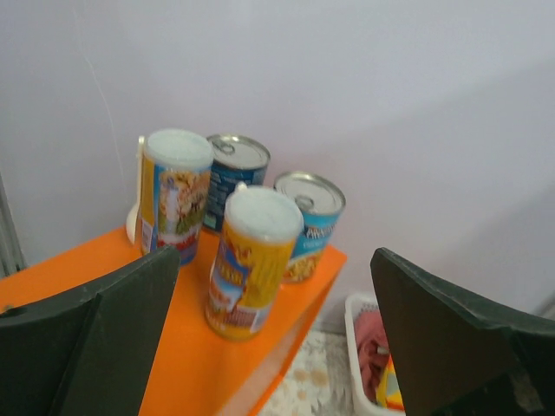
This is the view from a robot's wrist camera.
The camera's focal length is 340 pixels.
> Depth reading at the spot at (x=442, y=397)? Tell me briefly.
Around 8.4 cm.
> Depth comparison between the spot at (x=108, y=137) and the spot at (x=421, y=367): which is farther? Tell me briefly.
the spot at (x=108, y=137)
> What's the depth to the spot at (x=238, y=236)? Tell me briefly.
Around 26.1 cm.
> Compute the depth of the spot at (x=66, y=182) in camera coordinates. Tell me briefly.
Its depth is about 59.7 cm.
